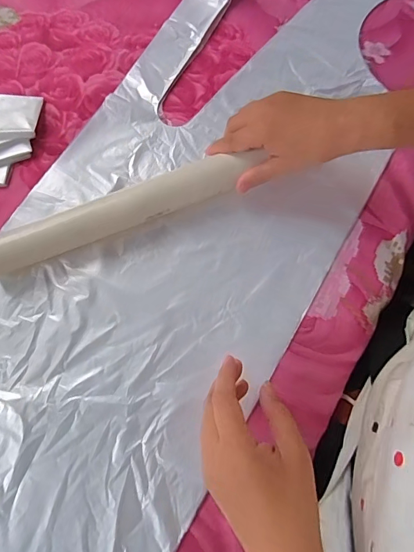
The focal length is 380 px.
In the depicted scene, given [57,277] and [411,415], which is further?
[57,277]

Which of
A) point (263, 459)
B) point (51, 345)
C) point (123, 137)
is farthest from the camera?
point (123, 137)

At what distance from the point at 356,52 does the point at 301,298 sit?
303 millimetres

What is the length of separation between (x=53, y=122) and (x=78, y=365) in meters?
0.273

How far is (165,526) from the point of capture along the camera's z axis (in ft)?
1.123

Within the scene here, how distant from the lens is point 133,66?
426mm

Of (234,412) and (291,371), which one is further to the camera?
(291,371)

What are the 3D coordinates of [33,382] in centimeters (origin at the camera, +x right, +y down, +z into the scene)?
(-16.5, 9.7, 35.4)

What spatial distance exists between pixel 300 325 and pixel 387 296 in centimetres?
9.4

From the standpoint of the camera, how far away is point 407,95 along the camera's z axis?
1.084 feet

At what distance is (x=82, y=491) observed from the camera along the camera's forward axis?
34.2 centimetres

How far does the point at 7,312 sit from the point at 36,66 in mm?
303

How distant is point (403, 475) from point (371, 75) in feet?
1.311

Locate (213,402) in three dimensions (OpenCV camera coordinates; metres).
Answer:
(0.001, 0.089, 0.294)

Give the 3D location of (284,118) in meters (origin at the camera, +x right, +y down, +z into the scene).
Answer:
(0.066, -0.142, 0.331)

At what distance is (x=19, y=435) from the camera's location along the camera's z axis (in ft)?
1.124

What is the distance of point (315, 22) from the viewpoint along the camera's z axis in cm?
45.1

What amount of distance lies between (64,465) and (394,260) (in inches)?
14.52

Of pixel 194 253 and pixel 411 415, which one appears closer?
pixel 411 415

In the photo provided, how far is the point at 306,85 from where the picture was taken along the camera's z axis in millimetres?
435

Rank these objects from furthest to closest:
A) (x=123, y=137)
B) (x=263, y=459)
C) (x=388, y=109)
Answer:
(x=123, y=137), (x=388, y=109), (x=263, y=459)

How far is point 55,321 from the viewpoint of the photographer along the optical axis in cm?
36.8

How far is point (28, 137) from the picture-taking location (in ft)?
1.278
